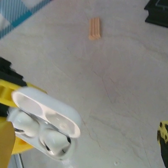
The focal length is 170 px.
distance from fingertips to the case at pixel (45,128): 0.05 m.
